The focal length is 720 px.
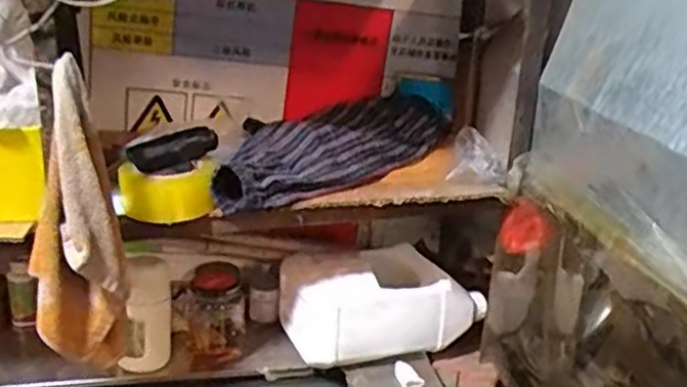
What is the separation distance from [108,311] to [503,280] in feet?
1.816

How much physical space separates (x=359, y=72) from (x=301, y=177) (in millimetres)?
310

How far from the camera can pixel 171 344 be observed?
1.054 metres

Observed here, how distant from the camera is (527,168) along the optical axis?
0.954 meters

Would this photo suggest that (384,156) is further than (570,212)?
Yes

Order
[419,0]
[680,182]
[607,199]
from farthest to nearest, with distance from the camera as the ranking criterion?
[419,0] > [607,199] > [680,182]

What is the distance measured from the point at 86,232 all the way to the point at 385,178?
0.433 metres

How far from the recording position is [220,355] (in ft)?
3.438

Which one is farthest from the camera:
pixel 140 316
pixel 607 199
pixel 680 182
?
pixel 140 316

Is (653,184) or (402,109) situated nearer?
(653,184)

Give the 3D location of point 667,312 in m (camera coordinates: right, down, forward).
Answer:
(0.323, 0.119, 0.715)

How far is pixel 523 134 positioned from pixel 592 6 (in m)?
0.181

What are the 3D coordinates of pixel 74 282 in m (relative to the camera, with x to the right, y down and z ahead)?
(-0.296, 0.097, 0.787)

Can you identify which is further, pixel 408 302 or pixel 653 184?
pixel 408 302

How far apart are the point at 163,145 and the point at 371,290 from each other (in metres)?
0.360

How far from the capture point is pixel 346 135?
3.401 ft

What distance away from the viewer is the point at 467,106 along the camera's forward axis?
3.673 feet

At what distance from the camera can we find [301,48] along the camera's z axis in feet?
3.721

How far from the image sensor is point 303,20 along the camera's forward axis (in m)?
1.115

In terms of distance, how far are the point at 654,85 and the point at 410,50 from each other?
47.9 centimetres

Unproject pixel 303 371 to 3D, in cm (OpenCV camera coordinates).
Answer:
(-5.8, 25.8, 104.2)

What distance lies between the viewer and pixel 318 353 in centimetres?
103.8

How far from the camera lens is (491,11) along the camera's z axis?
3.498 feet
